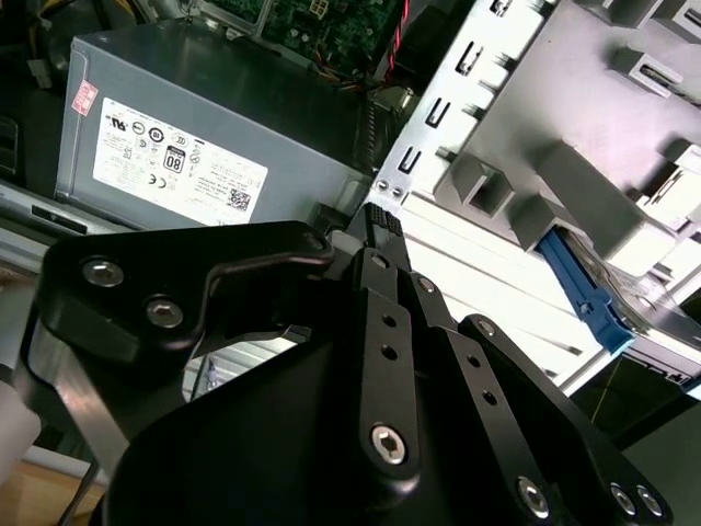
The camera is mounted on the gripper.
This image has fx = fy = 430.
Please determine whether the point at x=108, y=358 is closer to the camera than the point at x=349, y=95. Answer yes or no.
Yes.
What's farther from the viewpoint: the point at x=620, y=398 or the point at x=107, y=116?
The point at x=620, y=398.
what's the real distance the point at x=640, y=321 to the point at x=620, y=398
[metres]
1.723m.
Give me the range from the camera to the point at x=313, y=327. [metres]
0.113m.
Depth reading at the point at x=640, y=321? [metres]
0.258m.
